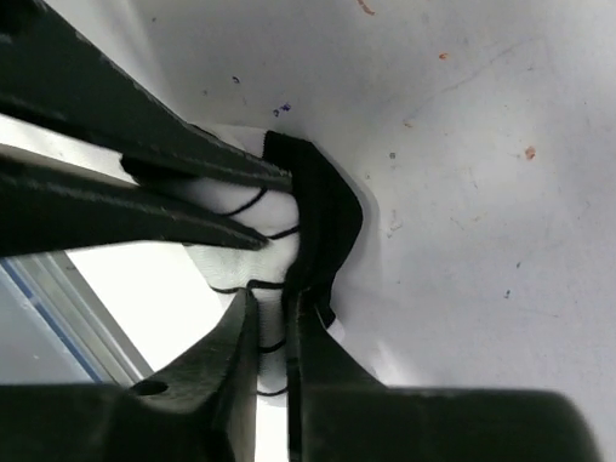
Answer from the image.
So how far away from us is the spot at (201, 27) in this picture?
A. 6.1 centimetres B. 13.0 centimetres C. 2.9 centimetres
B
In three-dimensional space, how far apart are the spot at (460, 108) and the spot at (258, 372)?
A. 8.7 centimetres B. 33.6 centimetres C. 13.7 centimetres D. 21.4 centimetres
A
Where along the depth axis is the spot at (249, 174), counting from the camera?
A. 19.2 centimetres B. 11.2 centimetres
B
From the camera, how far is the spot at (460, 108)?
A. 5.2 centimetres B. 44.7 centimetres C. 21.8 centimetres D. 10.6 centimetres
D
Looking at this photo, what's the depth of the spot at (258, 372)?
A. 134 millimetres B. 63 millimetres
A
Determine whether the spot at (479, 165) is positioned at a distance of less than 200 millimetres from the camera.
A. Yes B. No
A
